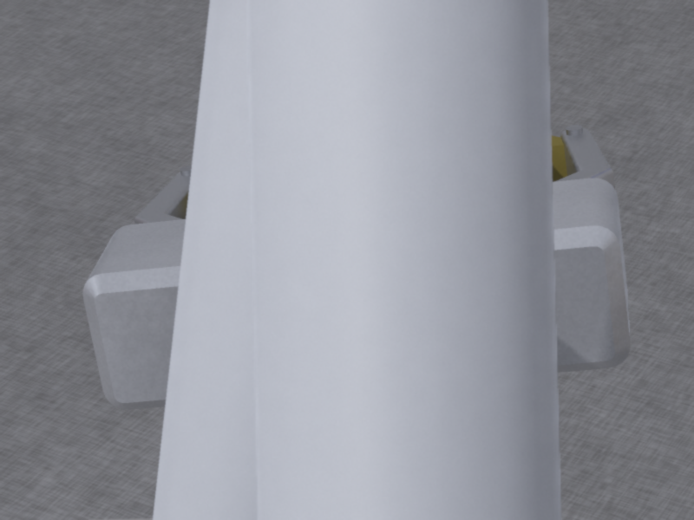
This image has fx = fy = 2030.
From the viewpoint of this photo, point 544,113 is 0.28 meters away.
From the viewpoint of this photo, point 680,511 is 1.66 meters away.
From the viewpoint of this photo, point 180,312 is 0.32 meters away.
